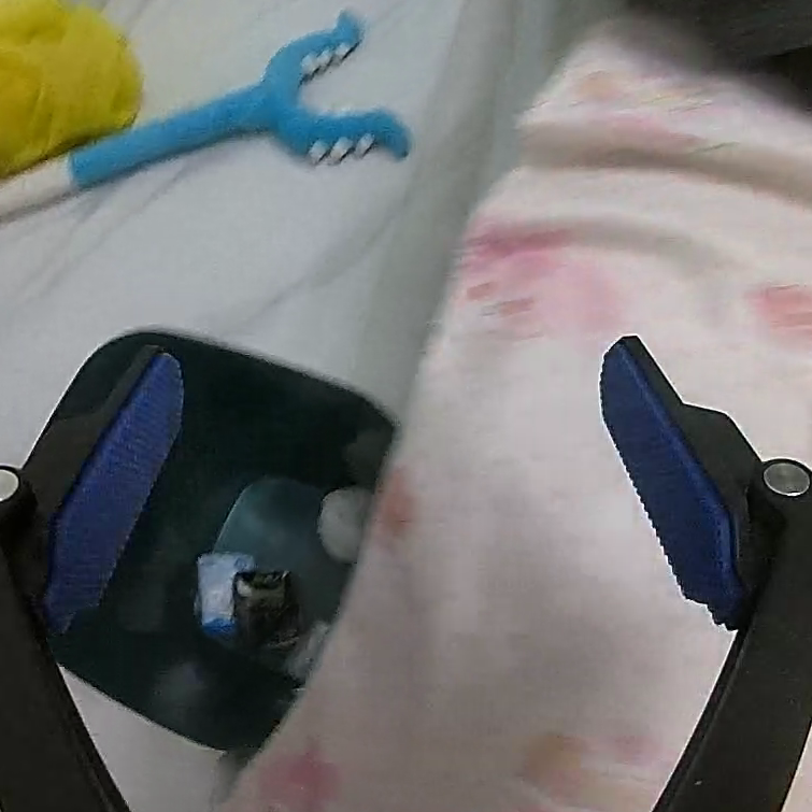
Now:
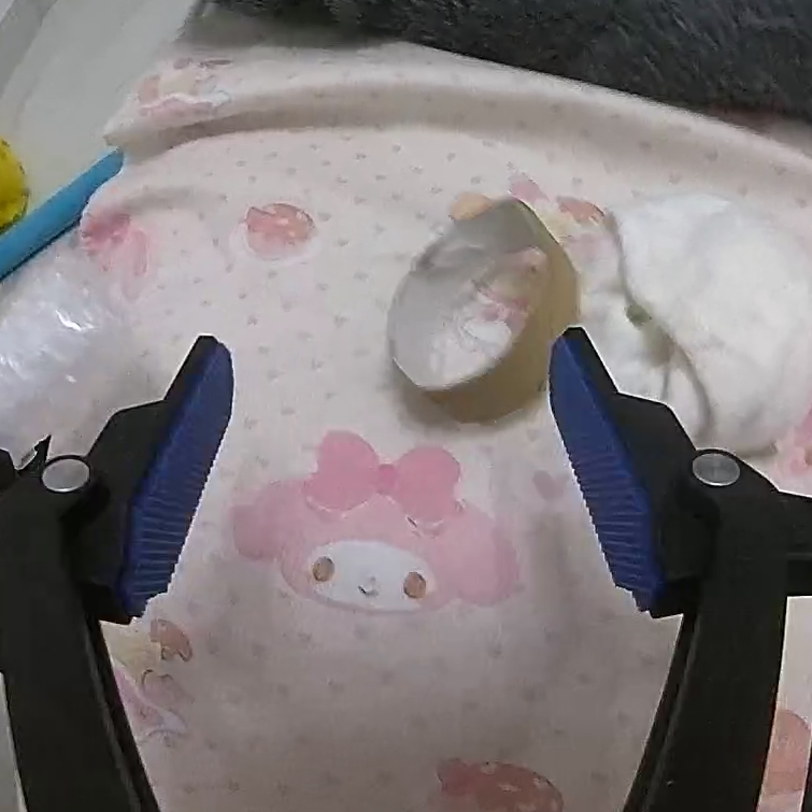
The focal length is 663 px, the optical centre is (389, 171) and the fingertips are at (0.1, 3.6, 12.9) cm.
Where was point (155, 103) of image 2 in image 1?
[618, 112]
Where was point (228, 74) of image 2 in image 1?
[715, 111]
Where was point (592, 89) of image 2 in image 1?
out of view
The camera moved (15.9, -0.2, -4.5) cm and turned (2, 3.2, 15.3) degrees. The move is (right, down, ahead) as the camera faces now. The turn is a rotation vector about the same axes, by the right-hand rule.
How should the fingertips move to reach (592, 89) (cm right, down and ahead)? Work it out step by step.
In image 1: out of view, so can't triangulate
Estimated depth ≈ 20.8 cm
Right of the camera ≈ 6.6 cm
Down from the camera ≈ -2.7 cm
From the fingertips = (right, down, depth) - fingertips = (6.6, -2.7, 20.8) - (0.1, 3.6, 12.9) = (6.5, -6.3, 7.9) cm
Between the fingers? no
